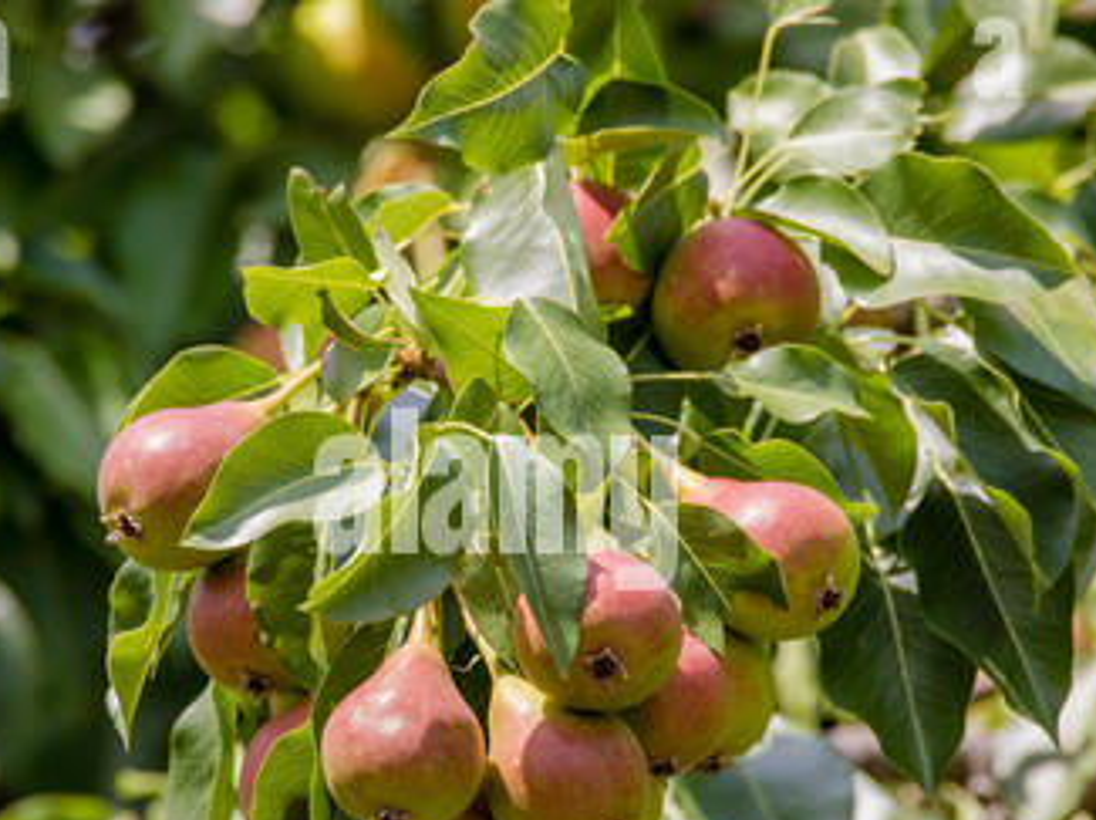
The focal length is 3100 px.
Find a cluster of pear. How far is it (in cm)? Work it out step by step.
Position in the image: (544, 710)
Edges: (241, 777), (807, 487)
Apparent size = √((807 − 241)² + (777 − 487)²) = 636 px
True size ≈ 22.4 cm
Depth = focal length × true size / apparent size = 3100 × 22.4 / 636 = 109.2 cm
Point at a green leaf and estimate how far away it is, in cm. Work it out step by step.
Position in the image: (993, 595)
Edges: (929, 487), (1053, 730)
Apparent size = √((1053 − 929)² + (730 − 487)²) = 273 px
True size ≈ 10.9 cm
Depth = focal length × true size / apparent size = 3100 × 10.9 / 273 = 123.8 cm
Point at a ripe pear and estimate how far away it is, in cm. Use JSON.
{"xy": [406, 747], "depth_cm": 105.0}
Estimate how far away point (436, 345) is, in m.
1.11
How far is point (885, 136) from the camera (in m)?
1.26
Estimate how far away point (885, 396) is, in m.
1.21
